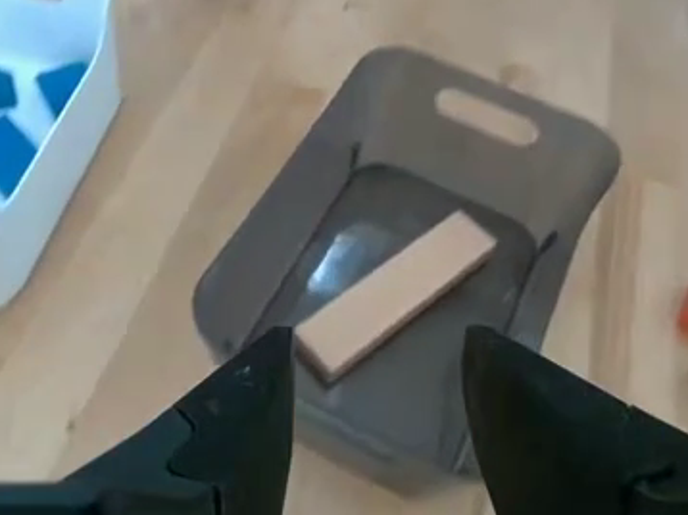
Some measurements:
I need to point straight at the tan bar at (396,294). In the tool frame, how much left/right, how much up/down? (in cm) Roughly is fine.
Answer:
right by 3 cm, down by 7 cm
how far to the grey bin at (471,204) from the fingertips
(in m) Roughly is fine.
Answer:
0.28 m
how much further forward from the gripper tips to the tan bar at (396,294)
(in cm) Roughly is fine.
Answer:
20 cm
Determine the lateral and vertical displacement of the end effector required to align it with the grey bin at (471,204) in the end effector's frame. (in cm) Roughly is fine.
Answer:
right by 8 cm, down by 4 cm
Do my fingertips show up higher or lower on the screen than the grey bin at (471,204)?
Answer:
lower
